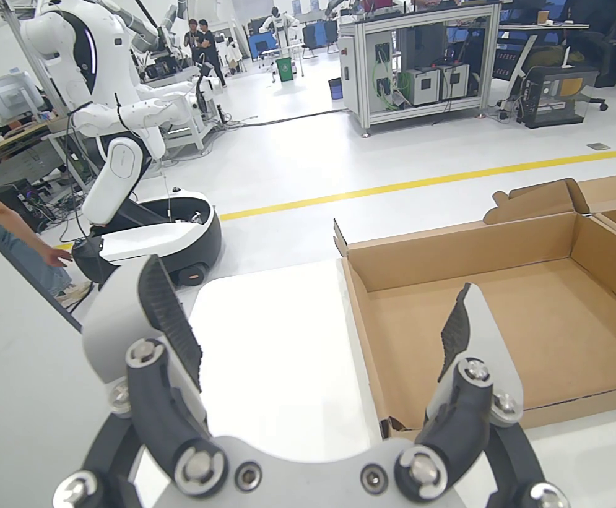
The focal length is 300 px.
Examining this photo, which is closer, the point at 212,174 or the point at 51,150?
the point at 212,174

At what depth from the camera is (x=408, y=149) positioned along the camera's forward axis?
2518mm

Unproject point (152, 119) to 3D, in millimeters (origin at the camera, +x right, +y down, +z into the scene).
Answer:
(-561, -485, 1076)

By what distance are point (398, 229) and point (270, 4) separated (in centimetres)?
593.9

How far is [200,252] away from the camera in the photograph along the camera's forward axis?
1554 mm

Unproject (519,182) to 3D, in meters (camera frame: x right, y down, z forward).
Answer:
(1.347, -0.457, 1.859)

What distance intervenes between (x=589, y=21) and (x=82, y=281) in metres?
4.350

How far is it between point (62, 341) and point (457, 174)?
2.274 meters

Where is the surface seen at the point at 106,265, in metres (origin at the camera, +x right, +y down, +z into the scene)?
(-0.953, 0.051, 1.375)

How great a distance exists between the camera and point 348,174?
7.731 ft

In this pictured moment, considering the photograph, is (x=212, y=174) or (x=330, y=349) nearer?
(x=330, y=349)

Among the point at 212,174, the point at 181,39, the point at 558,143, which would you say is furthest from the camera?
the point at 181,39

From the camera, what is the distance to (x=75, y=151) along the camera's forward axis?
3162mm

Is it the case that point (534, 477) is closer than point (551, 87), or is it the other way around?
point (534, 477)

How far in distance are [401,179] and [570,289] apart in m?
1.916

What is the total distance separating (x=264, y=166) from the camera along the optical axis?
278.3 cm

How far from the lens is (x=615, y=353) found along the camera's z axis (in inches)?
10.79

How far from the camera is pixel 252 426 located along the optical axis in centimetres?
30.1

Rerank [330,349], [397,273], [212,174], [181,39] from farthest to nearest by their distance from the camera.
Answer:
[181,39] → [212,174] → [397,273] → [330,349]

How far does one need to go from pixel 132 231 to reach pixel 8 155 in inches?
101.39

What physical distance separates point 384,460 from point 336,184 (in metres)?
2.284

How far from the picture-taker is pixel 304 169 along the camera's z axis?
2567 millimetres

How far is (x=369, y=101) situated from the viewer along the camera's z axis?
282.5cm
